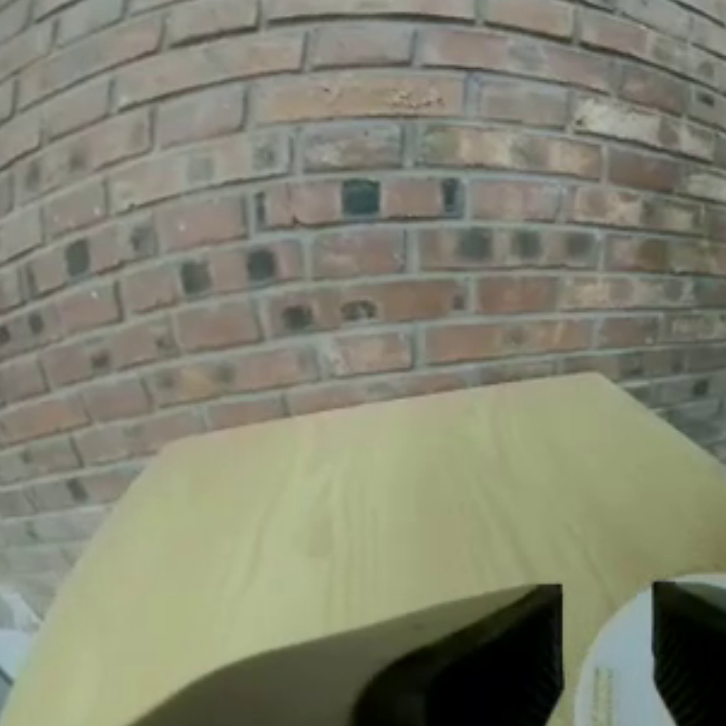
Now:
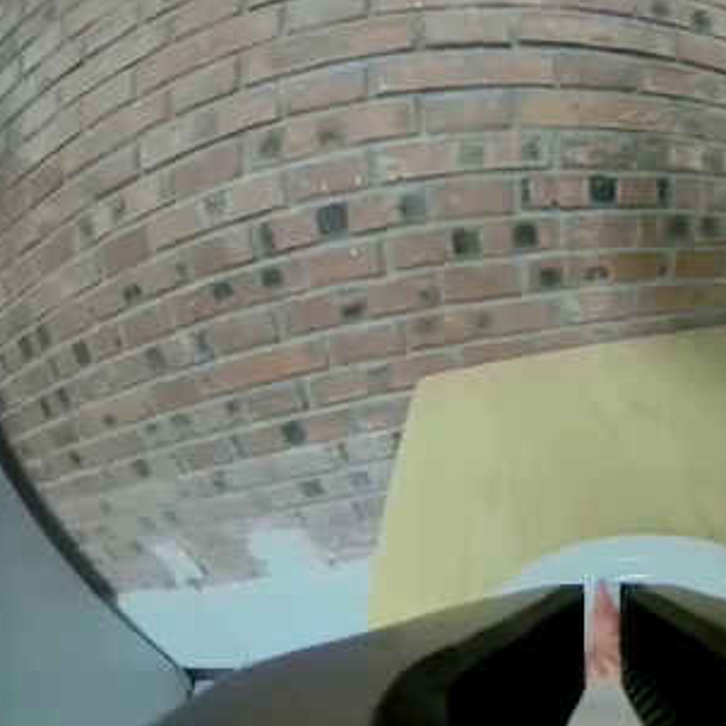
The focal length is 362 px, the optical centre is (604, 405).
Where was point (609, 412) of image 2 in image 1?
[277, 529]
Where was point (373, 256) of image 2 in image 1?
[112, 298]
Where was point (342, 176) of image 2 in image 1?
[84, 208]
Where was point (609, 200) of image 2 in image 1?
[370, 212]
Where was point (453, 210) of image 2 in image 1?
[182, 239]
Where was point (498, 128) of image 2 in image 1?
[231, 132]
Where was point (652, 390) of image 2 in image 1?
[360, 493]
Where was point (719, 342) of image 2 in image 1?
[528, 404]
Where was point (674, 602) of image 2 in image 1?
on the gripper
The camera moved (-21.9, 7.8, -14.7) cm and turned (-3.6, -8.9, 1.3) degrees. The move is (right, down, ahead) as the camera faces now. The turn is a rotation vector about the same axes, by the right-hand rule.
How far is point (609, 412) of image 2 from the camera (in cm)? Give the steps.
Same point in image 1: (277, 529)
Lens distortion: too large to triangulate
Depth by eye ≈ 40.5 cm
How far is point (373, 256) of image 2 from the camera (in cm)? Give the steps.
Same point in image 1: (112, 298)
Lens distortion: too large to triangulate
Depth by eye ≈ 42.7 cm
